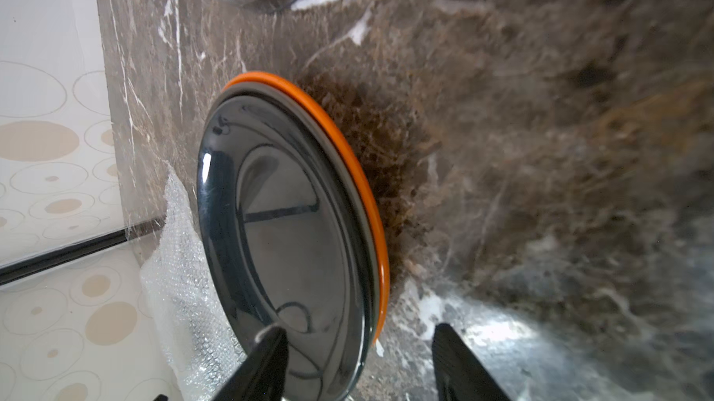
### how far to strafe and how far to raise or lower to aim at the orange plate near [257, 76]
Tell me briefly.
About 0.046 m to the left and 0.078 m up.

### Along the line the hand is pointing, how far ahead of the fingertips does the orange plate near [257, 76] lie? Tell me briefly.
0.061 m from the fingertips.

